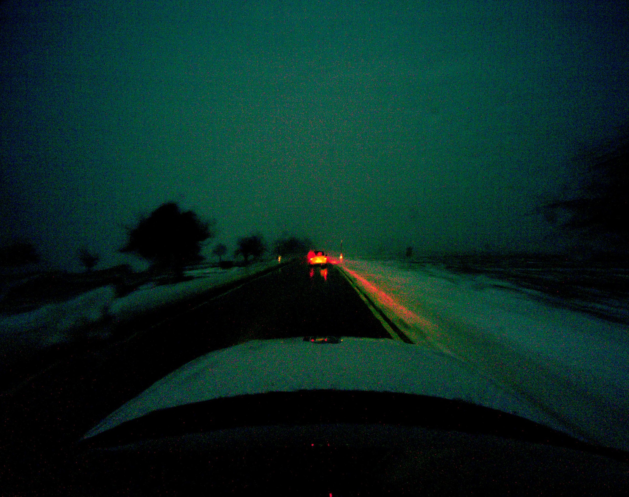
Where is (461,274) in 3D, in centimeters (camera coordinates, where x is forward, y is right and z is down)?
(1344, 817, 154)

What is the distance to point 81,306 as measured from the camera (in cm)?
767

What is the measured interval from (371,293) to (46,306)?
11.7 metres

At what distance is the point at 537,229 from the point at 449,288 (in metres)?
4.30

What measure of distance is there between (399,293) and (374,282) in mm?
2286

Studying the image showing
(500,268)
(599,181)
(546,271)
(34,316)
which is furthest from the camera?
(500,268)

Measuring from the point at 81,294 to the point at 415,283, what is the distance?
14.6 meters

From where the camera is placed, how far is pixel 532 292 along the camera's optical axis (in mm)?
7553

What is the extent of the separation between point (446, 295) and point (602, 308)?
11.0ft

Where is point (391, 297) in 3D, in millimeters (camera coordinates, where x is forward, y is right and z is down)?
(7028, 2169, 1481)

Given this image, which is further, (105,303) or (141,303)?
(105,303)

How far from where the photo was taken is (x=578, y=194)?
8.32 m

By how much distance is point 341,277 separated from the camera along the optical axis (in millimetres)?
12412

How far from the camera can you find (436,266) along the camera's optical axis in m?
19.1

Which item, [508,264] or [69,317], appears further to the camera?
[508,264]

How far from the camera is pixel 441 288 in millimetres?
8933

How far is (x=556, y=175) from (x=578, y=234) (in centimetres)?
226

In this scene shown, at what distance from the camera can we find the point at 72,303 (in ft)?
29.1

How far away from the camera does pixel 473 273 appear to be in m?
13.7

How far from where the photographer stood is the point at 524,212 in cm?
998

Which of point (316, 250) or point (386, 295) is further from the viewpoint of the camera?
point (316, 250)

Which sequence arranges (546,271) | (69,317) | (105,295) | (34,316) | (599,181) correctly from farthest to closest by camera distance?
(546,271) > (105,295) > (599,181) > (34,316) > (69,317)

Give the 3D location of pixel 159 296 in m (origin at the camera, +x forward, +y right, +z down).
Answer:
(8.01, -5.44, 1.67)
